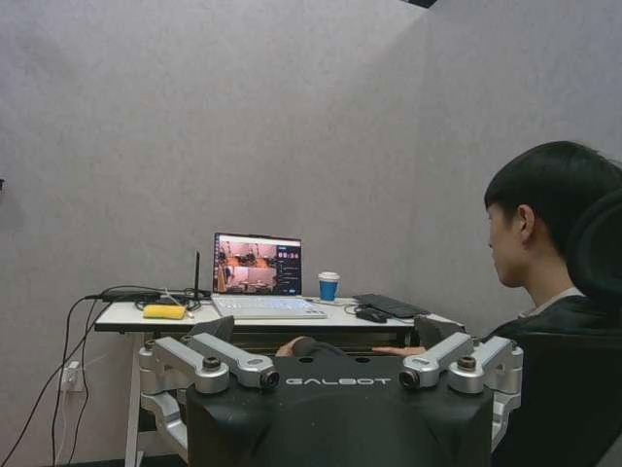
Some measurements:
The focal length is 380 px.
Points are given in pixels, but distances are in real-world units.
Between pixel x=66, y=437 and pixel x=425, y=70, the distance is 222cm.
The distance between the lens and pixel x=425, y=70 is 186cm.
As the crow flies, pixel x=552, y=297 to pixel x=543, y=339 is 17cm.
